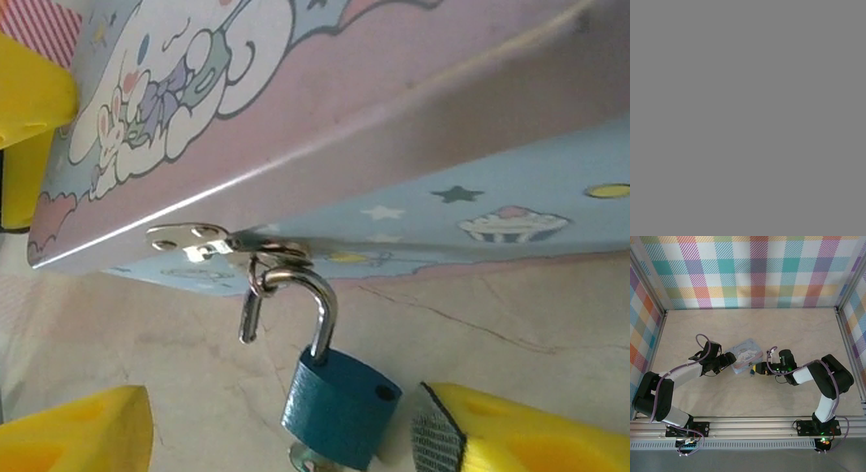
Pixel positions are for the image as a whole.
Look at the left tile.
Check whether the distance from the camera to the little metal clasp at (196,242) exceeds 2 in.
Yes.

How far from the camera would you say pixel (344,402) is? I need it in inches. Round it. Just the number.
5

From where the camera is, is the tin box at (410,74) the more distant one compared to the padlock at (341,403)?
No.

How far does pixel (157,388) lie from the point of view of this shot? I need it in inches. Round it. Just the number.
9

